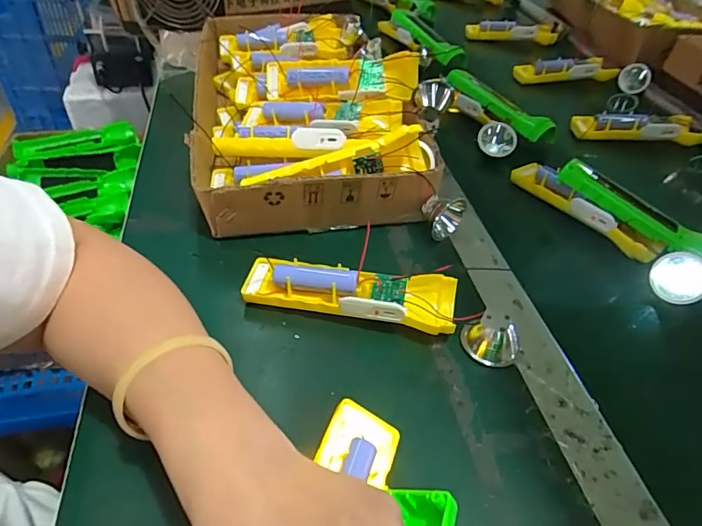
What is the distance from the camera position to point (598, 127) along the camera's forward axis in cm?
61.1

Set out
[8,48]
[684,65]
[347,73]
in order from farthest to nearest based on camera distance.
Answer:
[8,48] → [684,65] → [347,73]

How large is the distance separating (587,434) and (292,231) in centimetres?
28.2

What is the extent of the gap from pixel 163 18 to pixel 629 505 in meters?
0.745

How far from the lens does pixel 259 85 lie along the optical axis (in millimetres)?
528

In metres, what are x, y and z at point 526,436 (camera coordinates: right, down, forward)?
(0.115, 0.114, 0.310)

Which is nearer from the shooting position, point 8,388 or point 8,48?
point 8,388

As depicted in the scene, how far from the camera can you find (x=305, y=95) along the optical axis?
0.504 metres

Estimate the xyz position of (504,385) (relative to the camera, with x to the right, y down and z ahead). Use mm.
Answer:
(109, 88, 336)

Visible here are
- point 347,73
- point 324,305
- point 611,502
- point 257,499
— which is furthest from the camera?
point 347,73

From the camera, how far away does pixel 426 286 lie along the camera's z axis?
0.378 metres

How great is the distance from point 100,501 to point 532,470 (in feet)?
0.841

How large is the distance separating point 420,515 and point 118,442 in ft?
0.610

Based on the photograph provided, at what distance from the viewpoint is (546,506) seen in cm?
27.8

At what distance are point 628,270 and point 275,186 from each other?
1.143 feet

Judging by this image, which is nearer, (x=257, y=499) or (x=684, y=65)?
(x=257, y=499)

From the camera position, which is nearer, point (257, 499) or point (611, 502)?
point (257, 499)

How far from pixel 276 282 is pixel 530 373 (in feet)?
0.659

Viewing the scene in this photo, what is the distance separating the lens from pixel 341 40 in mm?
642

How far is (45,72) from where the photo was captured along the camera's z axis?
166.7 centimetres

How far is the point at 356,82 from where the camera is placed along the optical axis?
1.643 feet

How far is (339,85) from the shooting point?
0.494m

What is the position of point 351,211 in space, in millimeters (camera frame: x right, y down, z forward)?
(0, -47, 429)
